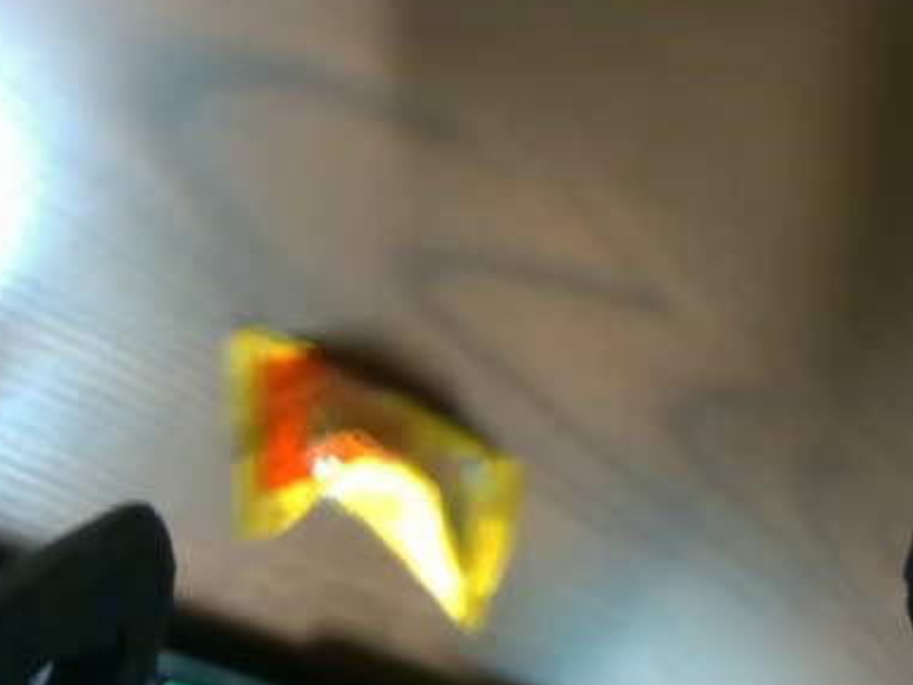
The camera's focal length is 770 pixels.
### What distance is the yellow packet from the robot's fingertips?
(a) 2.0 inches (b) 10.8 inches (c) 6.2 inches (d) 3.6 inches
c

